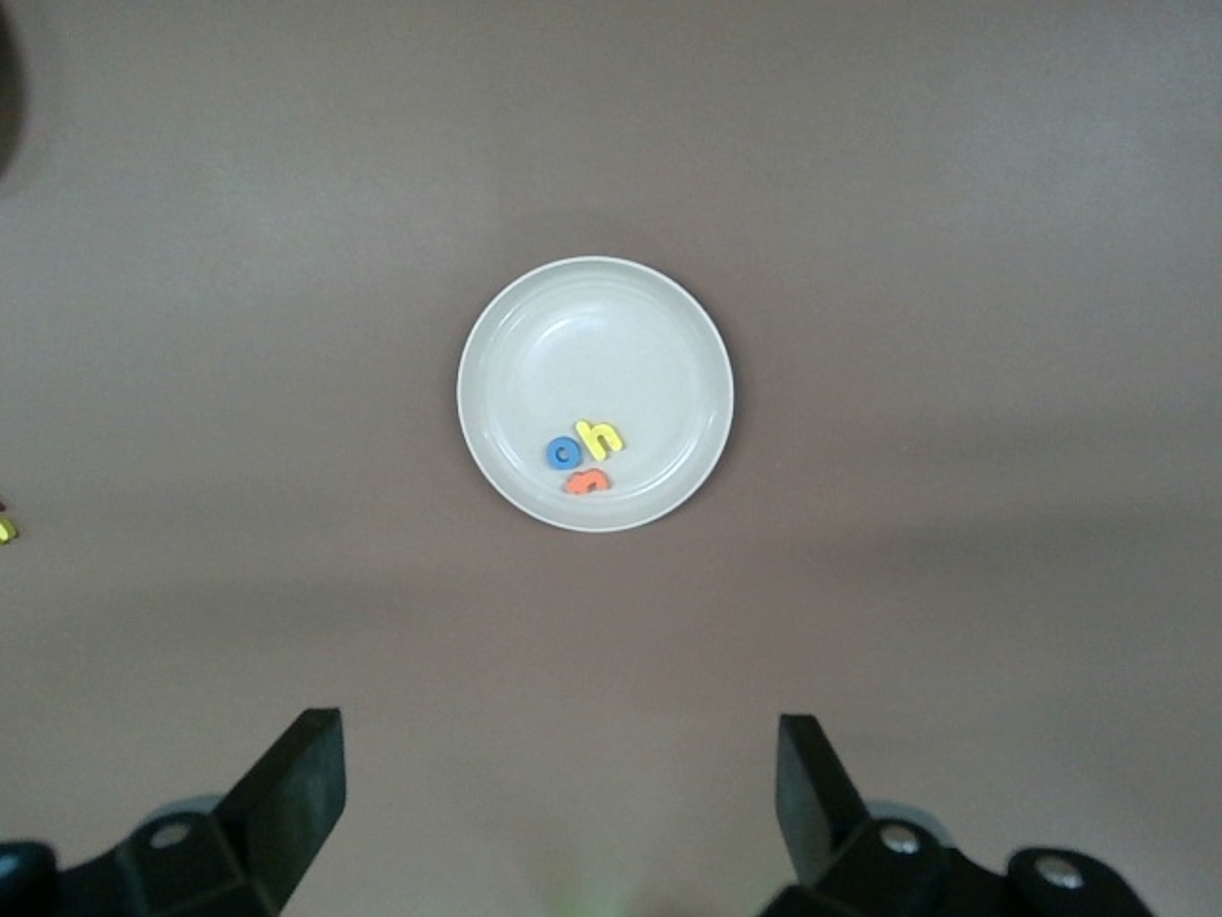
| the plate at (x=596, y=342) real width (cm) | 19.8 |
